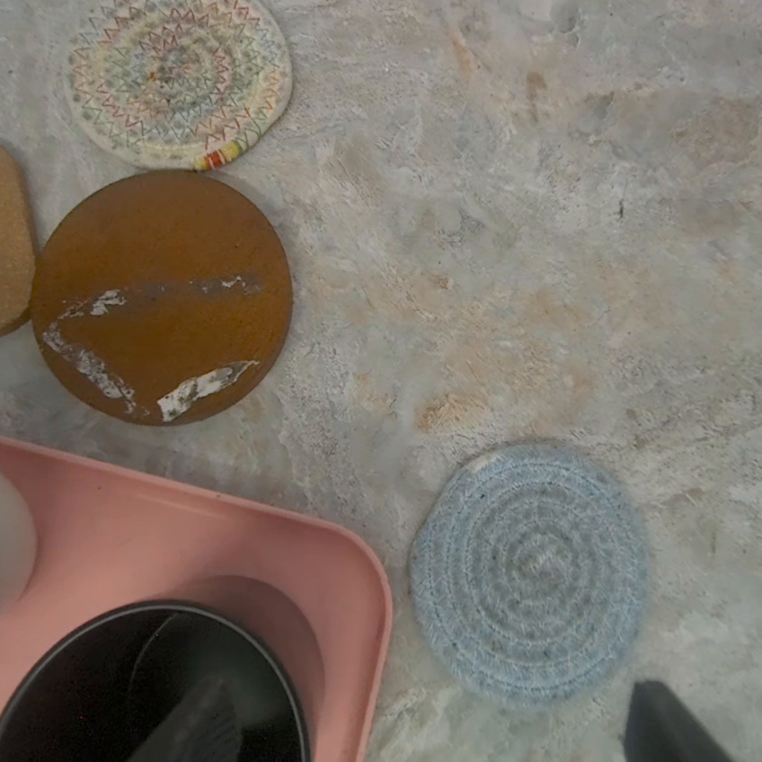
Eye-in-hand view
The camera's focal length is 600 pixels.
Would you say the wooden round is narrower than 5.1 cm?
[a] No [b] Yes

a

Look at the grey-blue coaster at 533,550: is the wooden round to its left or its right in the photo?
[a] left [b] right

a

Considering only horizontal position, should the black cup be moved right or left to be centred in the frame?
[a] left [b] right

b

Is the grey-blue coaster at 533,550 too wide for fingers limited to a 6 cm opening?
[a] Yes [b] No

a

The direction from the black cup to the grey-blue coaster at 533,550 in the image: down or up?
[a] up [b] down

a

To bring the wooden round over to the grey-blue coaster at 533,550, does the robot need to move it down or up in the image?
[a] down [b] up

a

